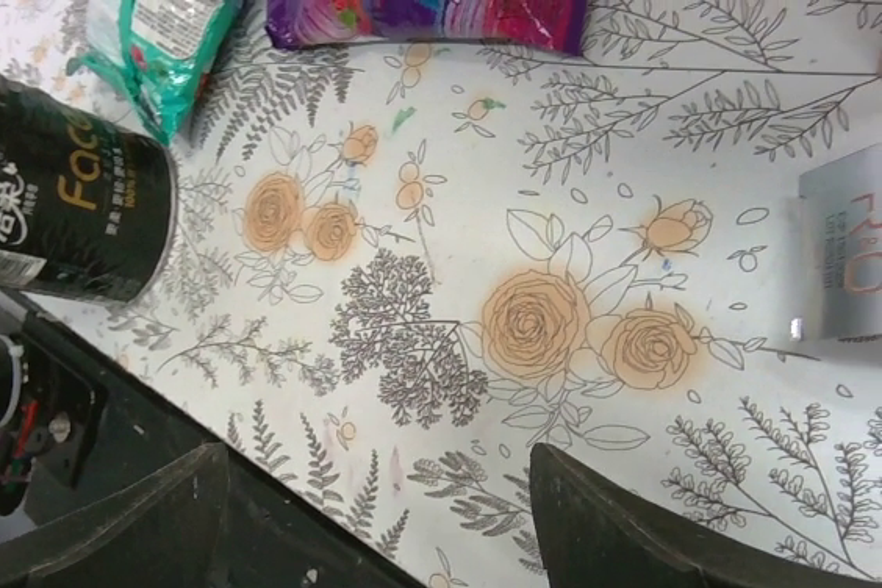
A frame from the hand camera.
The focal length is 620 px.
**Question:** How far is it from the fingertips to the teal candy bag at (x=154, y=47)?
(1) 11.1in (2) 18.0in
**Answer:** (1) 11.1in

